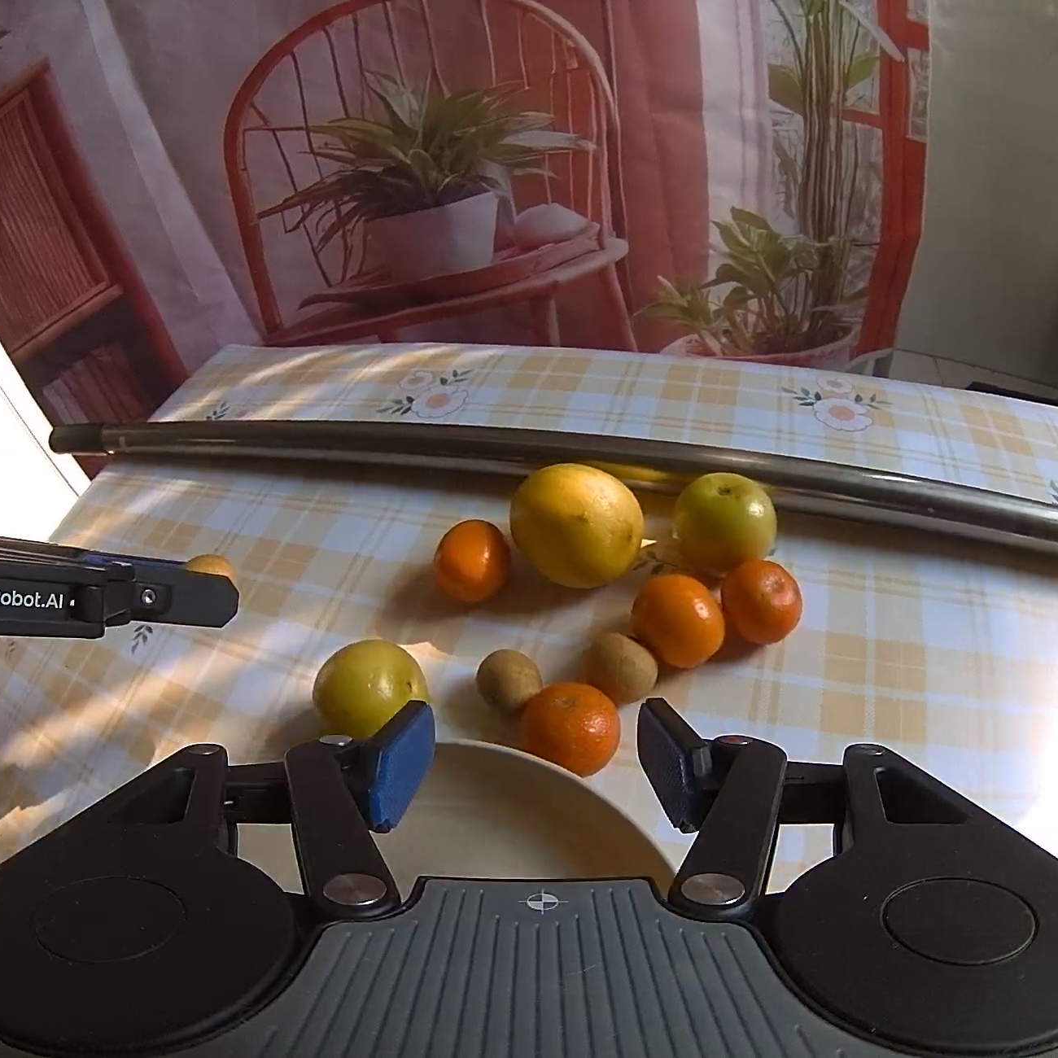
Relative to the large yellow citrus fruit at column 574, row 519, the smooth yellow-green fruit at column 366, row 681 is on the left in the image.
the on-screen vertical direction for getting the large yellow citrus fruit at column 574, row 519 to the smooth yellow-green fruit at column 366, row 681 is down
